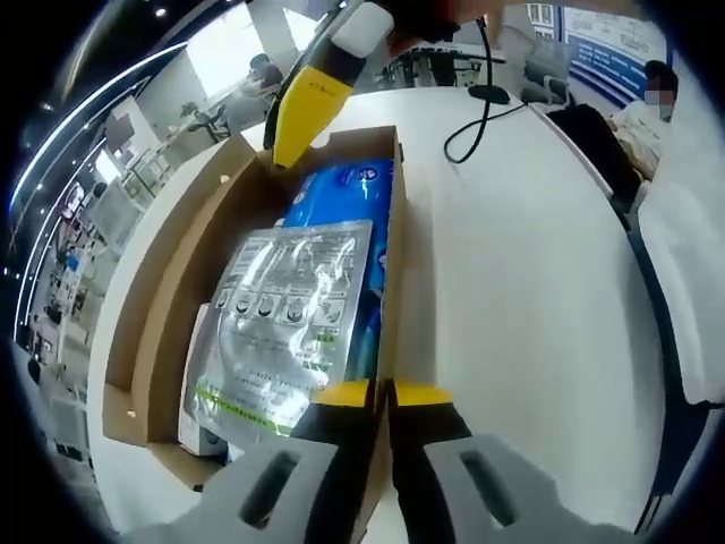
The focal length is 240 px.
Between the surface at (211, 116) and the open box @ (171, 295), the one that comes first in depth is the open box @ (171, 295).
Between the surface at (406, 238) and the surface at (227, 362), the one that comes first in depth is the surface at (227, 362).
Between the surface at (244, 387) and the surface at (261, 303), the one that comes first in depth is the surface at (244, 387).
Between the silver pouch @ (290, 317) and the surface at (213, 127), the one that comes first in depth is the silver pouch @ (290, 317).
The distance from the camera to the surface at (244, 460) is 1.8 in.
